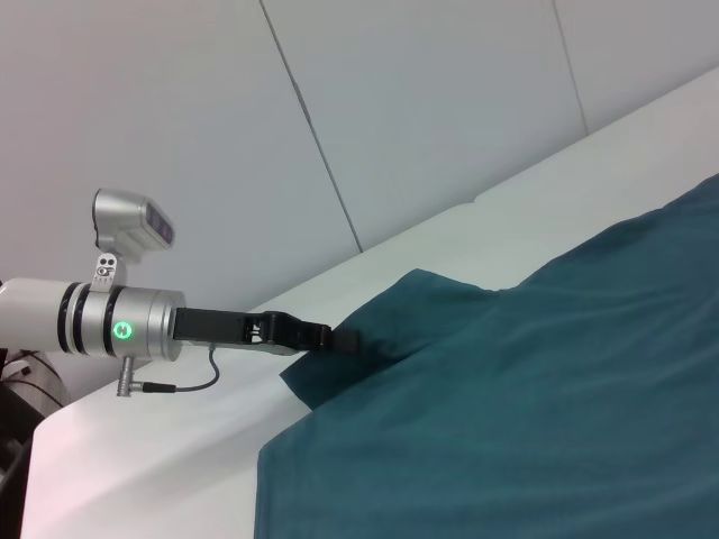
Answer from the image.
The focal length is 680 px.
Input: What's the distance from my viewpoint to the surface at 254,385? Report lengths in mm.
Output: It's 656 mm away.
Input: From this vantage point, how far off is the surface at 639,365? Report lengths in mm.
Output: Estimated at 441 mm.
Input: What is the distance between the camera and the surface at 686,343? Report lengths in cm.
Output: Its depth is about 44.3 cm.
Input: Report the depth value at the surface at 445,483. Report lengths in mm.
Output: That's 411 mm.
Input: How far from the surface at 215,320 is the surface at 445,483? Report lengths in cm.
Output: Estimated: 21.1 cm.
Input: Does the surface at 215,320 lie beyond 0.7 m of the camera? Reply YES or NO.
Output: NO
